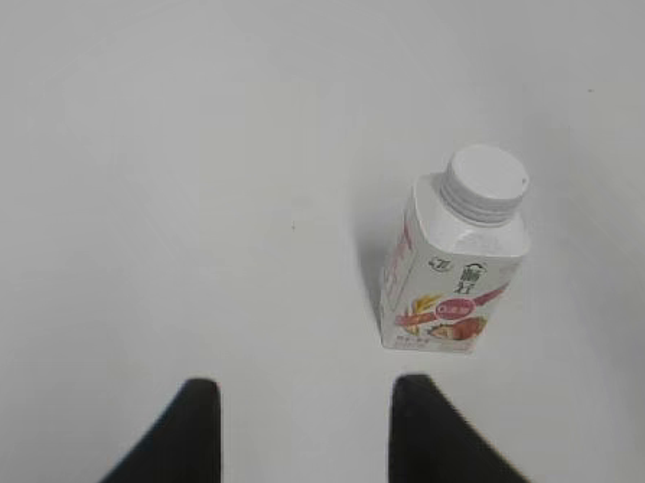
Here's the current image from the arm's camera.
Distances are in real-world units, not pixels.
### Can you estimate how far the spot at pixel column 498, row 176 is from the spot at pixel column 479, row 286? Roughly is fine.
Close to 6 centimeters.

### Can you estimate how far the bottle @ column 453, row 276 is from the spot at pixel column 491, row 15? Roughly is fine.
Close to 38 centimeters.

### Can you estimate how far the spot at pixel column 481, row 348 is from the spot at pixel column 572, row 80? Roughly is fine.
Close to 30 centimeters.

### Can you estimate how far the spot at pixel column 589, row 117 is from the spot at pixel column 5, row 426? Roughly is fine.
Close to 48 centimeters.

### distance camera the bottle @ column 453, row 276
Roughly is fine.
36 centimeters from the camera.

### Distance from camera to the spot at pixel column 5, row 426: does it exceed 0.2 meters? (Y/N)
Y

